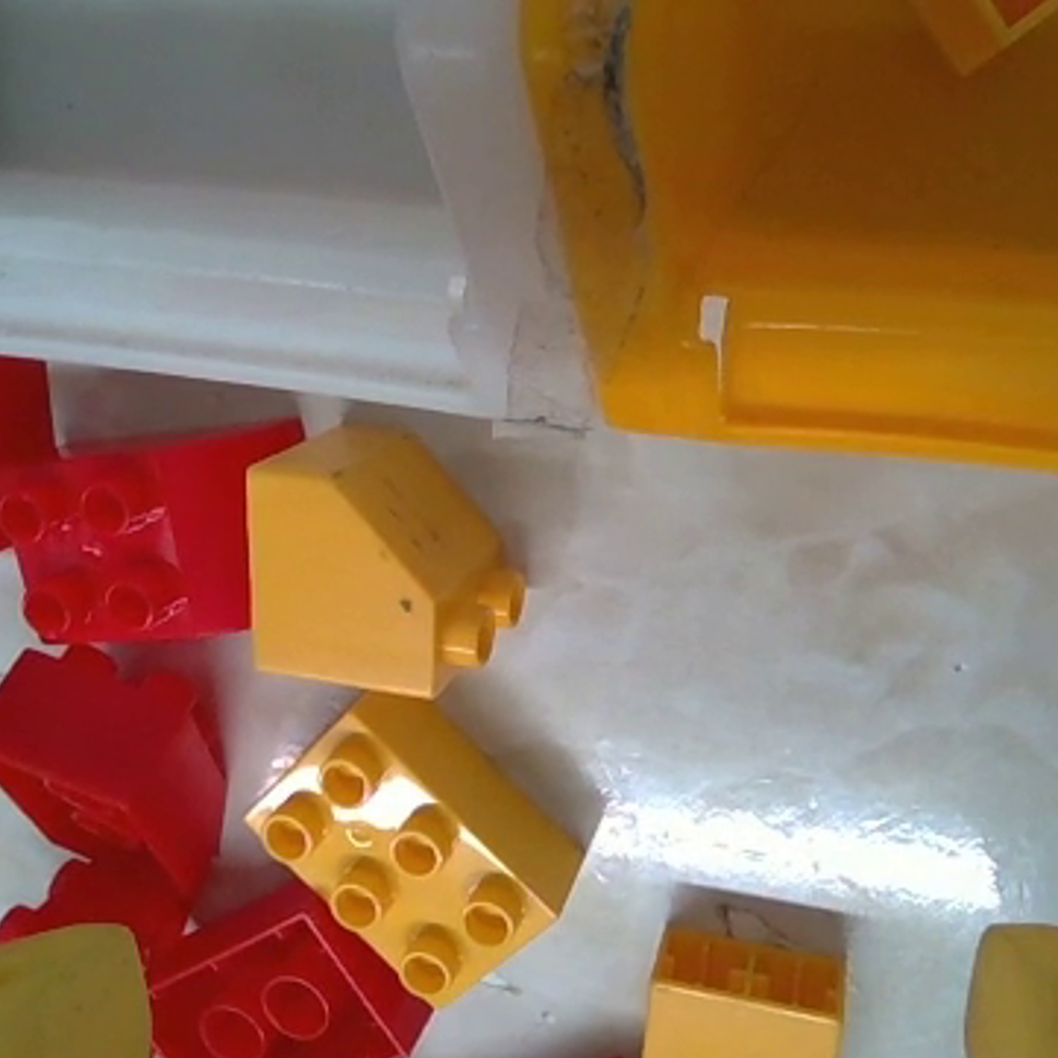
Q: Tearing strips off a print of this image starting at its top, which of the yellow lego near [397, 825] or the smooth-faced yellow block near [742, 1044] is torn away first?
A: the yellow lego
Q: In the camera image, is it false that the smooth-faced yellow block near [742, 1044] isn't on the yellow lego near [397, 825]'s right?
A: yes
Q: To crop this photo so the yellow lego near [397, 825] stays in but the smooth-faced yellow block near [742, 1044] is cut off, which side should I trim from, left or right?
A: right
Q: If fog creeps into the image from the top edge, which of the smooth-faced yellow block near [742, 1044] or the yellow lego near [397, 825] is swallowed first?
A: the yellow lego
